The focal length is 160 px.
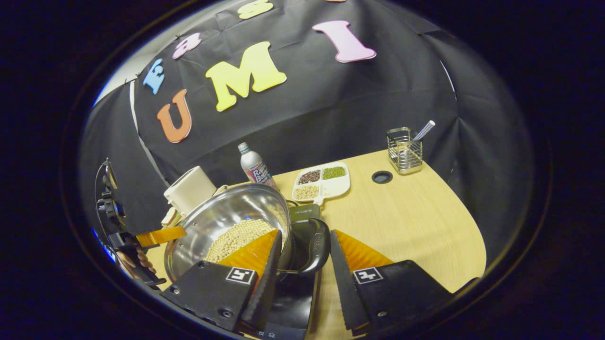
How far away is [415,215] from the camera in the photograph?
22.8 cm

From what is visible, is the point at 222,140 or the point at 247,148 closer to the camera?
the point at 247,148

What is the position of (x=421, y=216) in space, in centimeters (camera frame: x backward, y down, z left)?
(-21.8, 9.4, -22.9)

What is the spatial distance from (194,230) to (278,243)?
28.6cm

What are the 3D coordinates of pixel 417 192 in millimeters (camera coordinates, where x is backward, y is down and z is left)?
(-272, 50, -256)

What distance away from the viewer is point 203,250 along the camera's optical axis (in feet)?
0.779

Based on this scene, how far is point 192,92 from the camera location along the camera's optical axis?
528 mm

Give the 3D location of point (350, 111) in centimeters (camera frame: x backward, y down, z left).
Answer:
(-55.4, -28.5, -19.2)

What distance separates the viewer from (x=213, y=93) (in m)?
0.550

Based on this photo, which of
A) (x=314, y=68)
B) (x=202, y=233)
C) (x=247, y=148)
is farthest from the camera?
(x=314, y=68)

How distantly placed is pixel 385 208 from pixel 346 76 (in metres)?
0.560

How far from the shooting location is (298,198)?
401 mm

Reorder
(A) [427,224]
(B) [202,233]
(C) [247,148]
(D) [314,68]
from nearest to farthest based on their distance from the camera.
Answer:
(A) [427,224] < (B) [202,233] < (C) [247,148] < (D) [314,68]

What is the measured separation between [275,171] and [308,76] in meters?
0.508

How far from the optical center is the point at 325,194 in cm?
37.4

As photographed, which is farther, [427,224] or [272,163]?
[272,163]

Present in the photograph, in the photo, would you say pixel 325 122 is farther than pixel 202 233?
Yes

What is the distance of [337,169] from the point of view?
0.461 metres

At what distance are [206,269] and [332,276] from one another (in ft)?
0.672

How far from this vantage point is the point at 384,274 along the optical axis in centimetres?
6.0

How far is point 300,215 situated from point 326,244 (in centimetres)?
15.6

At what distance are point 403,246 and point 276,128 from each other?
0.626 m

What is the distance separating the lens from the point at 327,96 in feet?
1.742
